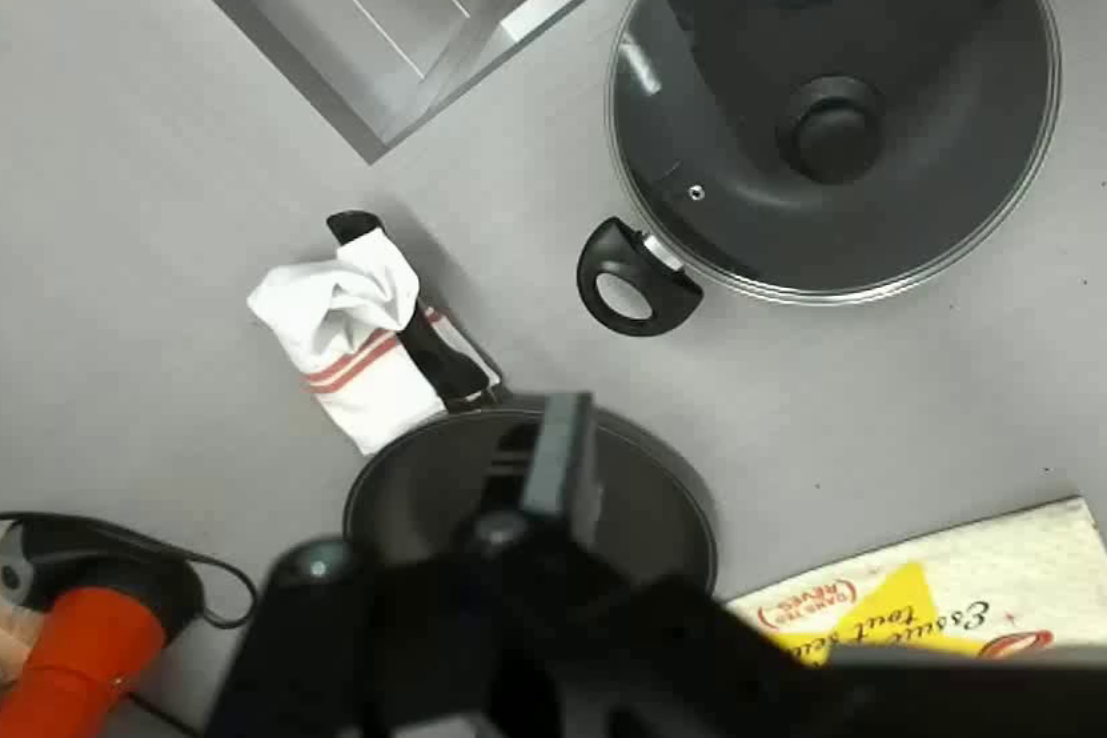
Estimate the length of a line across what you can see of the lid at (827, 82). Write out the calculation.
Actual span ~ 24.0 cm
Endpoints: (632, 6), (1036, 164)
Span in the image = sqrt((1036 - 632)**2 + (164 - 6)**2) = 434 px
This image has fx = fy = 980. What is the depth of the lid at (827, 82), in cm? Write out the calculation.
Depth = focal length * actual span / span in the image = 980 * 24.0 / 434 = 54.2 cm
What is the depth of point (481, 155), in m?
0.685
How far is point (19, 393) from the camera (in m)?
0.833
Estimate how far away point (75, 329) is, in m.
0.793
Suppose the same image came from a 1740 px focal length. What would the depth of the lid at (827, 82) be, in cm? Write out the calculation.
Depth = focal length * actual span / span in the image = 1740 * 24.0 / 434 = 96.2 cm
